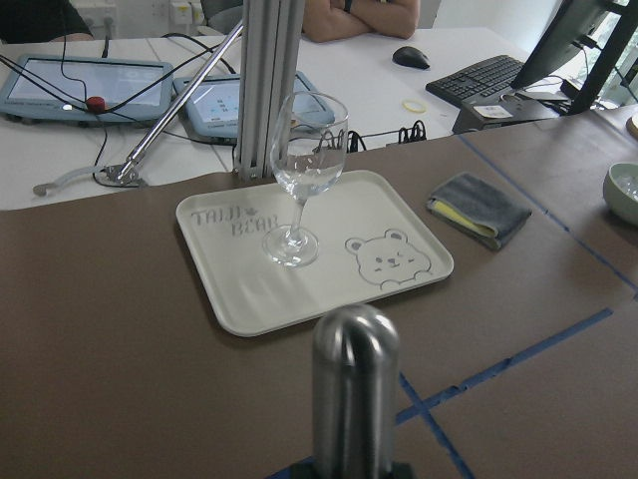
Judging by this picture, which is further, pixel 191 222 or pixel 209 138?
pixel 209 138

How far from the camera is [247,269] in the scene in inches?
21.11

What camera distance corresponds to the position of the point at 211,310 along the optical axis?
1.611ft

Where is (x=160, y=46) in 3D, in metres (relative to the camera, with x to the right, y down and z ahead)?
(-0.388, -0.479, 1.133)

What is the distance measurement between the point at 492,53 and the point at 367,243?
1196 millimetres

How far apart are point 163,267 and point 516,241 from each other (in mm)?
478

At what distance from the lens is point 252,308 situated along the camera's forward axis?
0.498m

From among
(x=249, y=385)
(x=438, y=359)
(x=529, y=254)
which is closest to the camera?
(x=249, y=385)

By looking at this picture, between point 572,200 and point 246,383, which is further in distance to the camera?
point 572,200

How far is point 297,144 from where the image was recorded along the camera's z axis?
45.1 centimetres

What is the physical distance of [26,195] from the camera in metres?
0.702

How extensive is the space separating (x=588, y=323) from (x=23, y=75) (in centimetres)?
104.7

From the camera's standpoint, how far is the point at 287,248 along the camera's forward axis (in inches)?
22.23

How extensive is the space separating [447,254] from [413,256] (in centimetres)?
4.3

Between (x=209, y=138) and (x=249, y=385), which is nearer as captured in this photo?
(x=249, y=385)

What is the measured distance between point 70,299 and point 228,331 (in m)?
0.164

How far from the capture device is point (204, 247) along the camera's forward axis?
0.549 m

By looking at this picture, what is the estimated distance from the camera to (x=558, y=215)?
2.378ft

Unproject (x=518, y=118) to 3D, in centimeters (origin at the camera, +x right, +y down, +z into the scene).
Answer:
(44.7, -27.8, 104.1)

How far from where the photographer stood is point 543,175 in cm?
80.2

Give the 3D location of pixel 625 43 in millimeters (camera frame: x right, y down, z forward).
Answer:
(669, -435, 1007)

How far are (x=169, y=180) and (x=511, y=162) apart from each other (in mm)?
593

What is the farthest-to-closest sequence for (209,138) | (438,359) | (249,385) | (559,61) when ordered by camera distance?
(559,61), (209,138), (438,359), (249,385)
